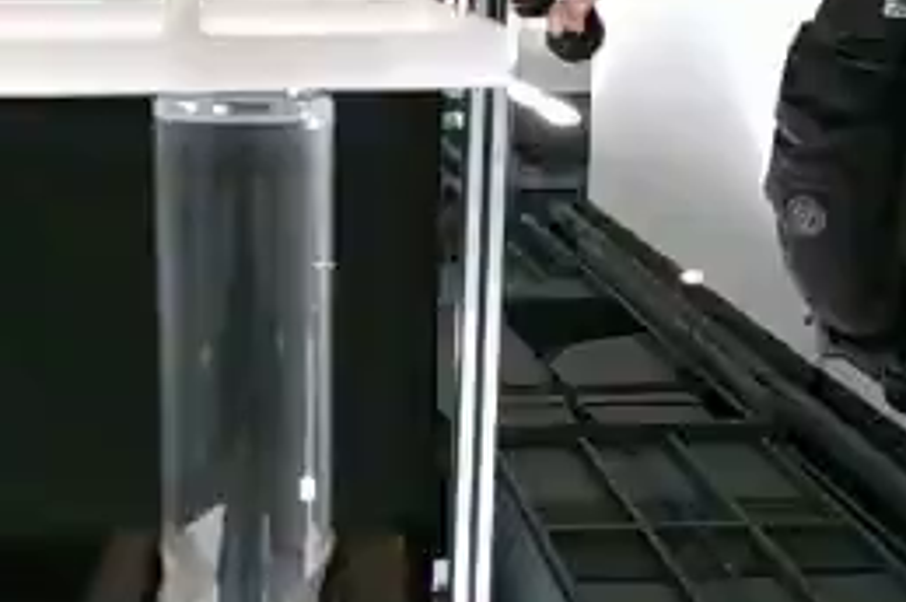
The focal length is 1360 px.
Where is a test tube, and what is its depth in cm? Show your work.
Pixel: (243, 162)
Endpoints: (162, 539), (330, 539)
Size in pixels = 330 - 162 = 168 px
Actual size ~ 1.8 cm
Distance from the camera = focal length * actual size / size in pixels = 1360 * 1.8 / 168 = 14.6 cm
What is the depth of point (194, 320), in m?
0.137
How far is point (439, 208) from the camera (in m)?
1.423
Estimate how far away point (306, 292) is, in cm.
13.7
